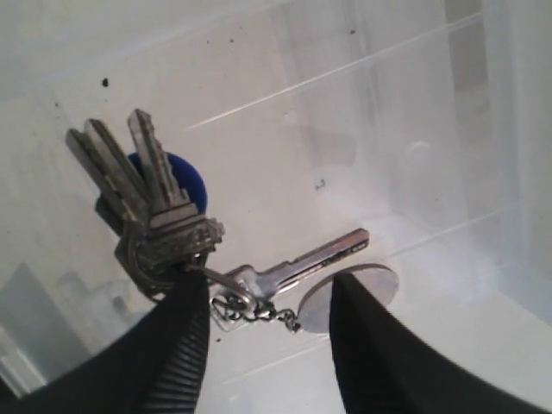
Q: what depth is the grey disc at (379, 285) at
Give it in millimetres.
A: 347 millimetres
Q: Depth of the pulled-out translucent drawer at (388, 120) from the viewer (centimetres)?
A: 30.4 centimetres
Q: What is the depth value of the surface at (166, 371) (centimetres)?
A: 7.7 centimetres
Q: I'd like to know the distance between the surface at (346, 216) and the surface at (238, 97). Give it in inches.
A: 4.8 inches
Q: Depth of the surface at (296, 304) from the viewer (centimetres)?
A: 32.8 centimetres
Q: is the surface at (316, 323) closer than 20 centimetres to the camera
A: No
